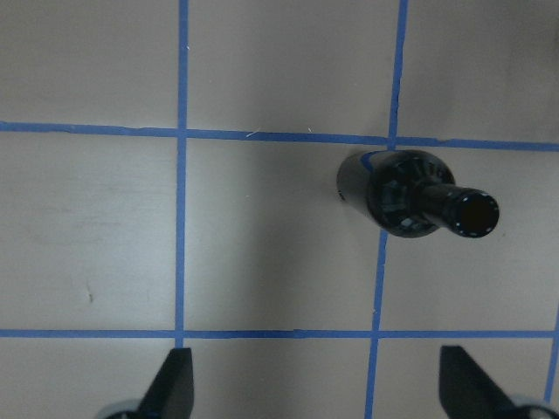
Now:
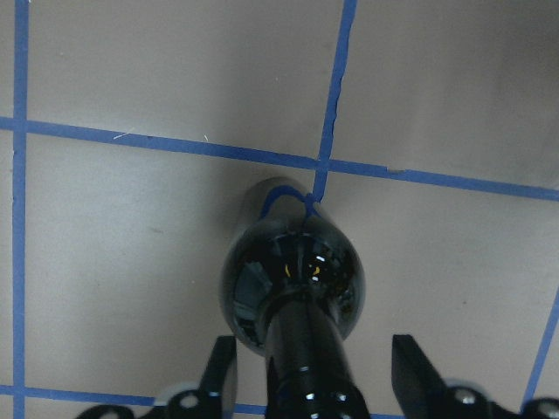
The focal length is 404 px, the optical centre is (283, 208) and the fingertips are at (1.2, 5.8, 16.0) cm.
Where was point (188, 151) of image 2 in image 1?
[297, 140]
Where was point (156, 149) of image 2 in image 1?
[276, 141]
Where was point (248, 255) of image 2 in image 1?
[382, 180]
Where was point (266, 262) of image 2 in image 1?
[398, 177]
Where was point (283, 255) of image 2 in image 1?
[406, 171]
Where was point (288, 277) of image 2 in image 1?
[414, 178]
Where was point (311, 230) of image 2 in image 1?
[417, 155]
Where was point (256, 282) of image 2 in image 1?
[393, 189]
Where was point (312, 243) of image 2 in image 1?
[421, 162]
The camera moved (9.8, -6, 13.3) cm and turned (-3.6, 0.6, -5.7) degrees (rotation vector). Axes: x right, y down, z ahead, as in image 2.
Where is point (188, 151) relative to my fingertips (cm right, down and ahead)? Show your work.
In image 1: (297, 140)
Lens distortion: small
Corrected for the turn = (297, 140) rotated by (3.6, -0.6, 5.7) degrees = (301, 115)
Shift in x = 301 - 188 = 113 px
Pixels from centre = 301 - 283 = 18 px
Depth = (focal length × move right - pixels from centre × move ahead) / shift = (404 × 9.8 - 18 × 13.3) / 113 = (3959.2 - 239.4) / 113 = 3719.8 / 113 = 32.9 cm
Right of the camera = (x - centre x) × depth / focal length = (188 - 283) × 32.9 / 404 = -7.7 cm
Down from the camera = (y - centre y) × depth / focal length = (151 - 208) × 32.9 / 404 = -4.6 cm
From the fingertips = (right, down, depth) - fingertips = (-7.7, -4.6, 32.9) - (1.2, 5.8, 16.0) = (-8.9, -10.4, 16.9) cm
Would the fingertips close on that exact spot? no
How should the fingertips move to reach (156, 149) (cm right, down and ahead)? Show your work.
In image 1: (276, 141)
Lens distortion: small
Corrected for the turn = (276, 141) rotated by (3.6, -0.6, 5.7) degrees = (280, 114)
Shift in x = 280 - 156 = 124 px
Pixels from centre = 280 - 283 = -3 px
Depth = (focal length × move right - pixels from centre × move ahead) / shift = (404 × 9.8 - (-3) × 13.3) / 124 = (3959.2 - (-39.9)) / 124 = 3999.1 / 124 = 32.3 cm
Right of the camera = (x - centre x) × depth / focal length = (156 - 283) × 32.3 / 404 = -10.2 cm
Down from the camera = (y - centre y) × depth / focal length = (149 - 208) × 32.3 / 404 = -4.7 cm
From the fingertips = (right, down, depth) - fingertips = (-10.2, -4.7, 32.3) - (1.2, 5.8, 16.0) = (-11.4, -10.5, 16.3) cm
Would the fingertips close on that exact spot? no
